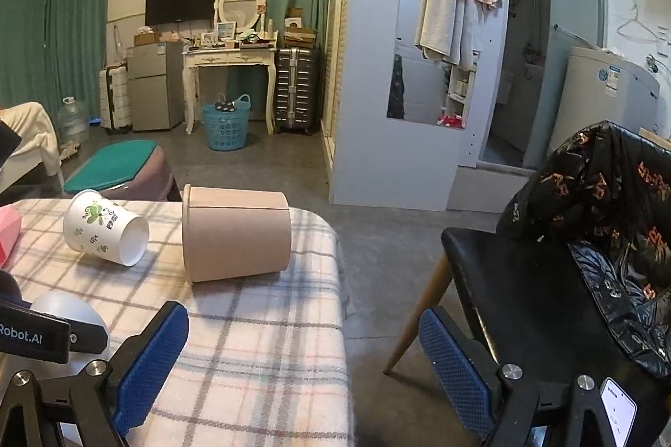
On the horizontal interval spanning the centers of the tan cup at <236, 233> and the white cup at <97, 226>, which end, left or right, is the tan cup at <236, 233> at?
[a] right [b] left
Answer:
[a]
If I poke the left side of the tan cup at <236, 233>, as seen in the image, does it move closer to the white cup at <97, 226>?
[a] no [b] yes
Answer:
[a]
